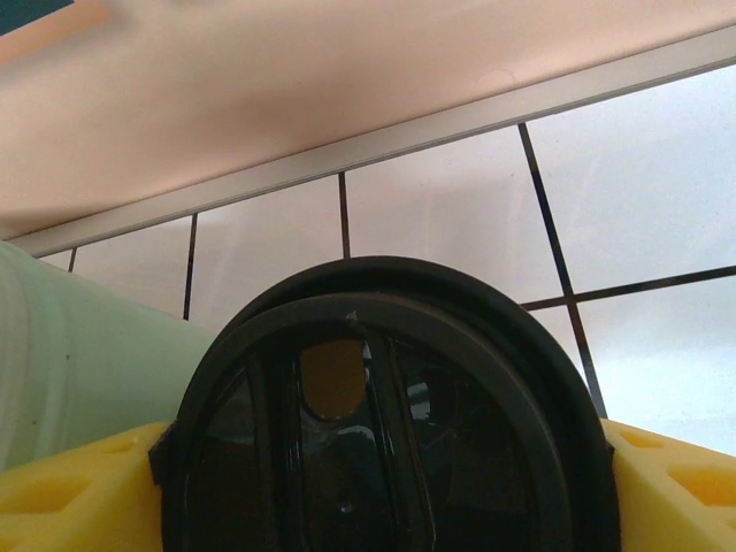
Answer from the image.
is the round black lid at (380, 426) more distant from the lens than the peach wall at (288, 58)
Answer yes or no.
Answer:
no
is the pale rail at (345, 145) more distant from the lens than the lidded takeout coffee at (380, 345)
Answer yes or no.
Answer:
yes
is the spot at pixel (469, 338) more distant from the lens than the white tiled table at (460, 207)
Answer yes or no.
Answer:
no
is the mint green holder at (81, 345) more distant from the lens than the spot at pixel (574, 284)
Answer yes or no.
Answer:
no
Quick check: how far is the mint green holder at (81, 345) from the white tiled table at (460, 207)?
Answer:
It comes to 17.7 cm.
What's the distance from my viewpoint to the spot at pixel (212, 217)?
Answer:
That's 28.1 cm.
